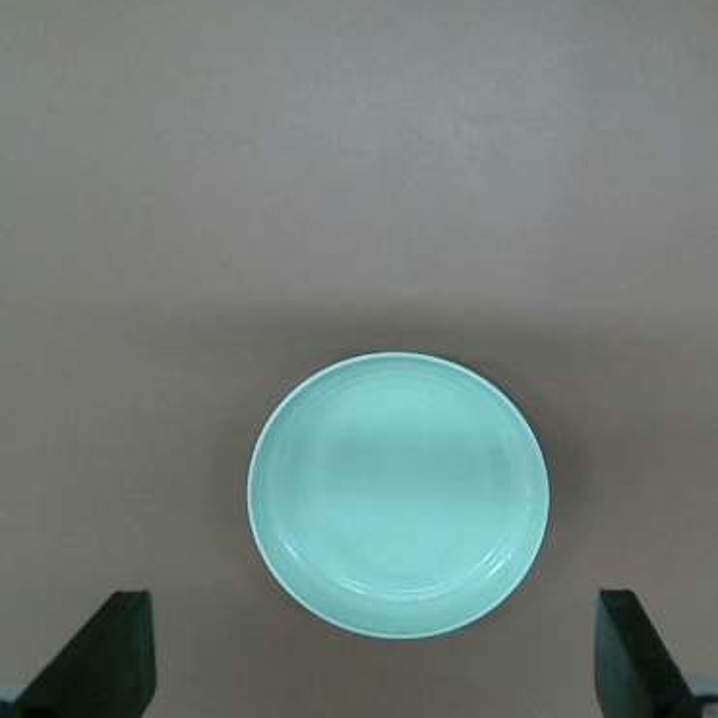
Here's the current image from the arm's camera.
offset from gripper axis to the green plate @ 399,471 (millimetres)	7 to the left; 68 down
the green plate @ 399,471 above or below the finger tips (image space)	above
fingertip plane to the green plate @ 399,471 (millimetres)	341
